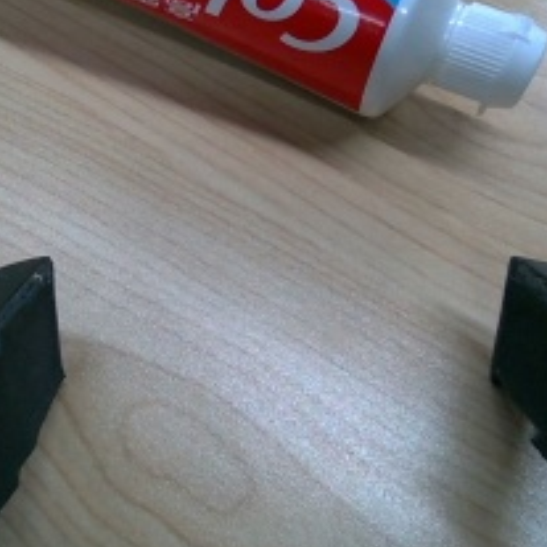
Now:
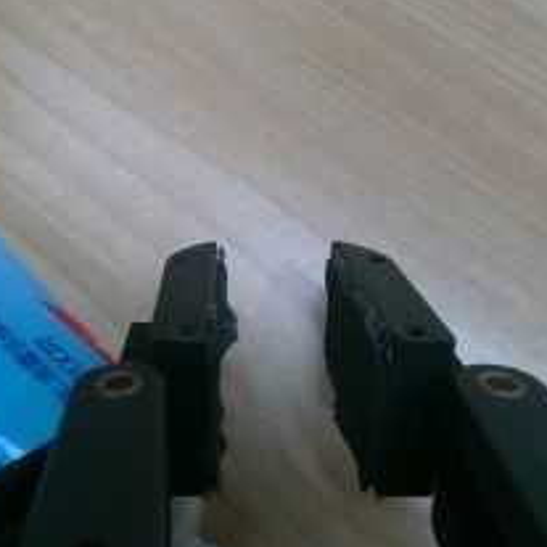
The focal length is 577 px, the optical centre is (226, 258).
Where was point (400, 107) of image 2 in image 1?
out of view
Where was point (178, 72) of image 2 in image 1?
out of view
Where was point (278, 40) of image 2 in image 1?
out of view
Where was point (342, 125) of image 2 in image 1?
out of view
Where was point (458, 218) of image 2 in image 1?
out of view
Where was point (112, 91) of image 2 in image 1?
out of view
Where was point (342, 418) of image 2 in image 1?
on the gripper
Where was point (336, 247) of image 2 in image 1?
on the gripper
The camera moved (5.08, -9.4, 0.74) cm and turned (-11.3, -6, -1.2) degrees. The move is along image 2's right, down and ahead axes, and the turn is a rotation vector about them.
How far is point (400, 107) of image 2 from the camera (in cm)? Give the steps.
In image 1: out of view, so can't triangulate
Depth by eye ≈ 13.2 cm
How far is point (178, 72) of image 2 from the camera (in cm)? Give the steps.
In image 1: out of view, so can't triangulate
Depth by eye ≈ 14.0 cm
